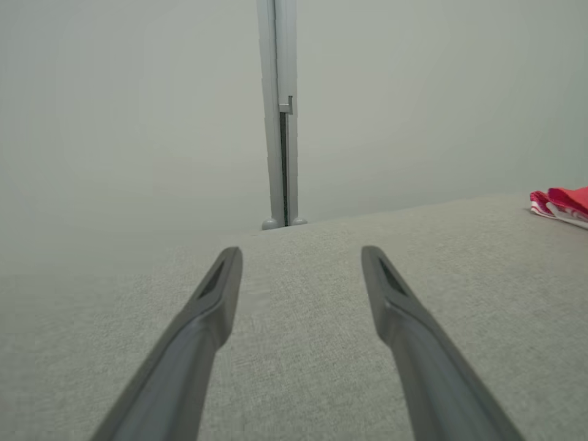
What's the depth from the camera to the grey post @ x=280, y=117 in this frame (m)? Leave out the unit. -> 0.63
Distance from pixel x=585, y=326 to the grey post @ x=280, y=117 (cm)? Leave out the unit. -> 58
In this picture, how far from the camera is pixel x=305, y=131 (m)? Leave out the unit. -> 0.64
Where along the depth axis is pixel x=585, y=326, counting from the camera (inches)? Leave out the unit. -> 8
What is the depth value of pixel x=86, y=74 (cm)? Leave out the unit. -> 51
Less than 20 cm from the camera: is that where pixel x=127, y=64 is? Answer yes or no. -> No.
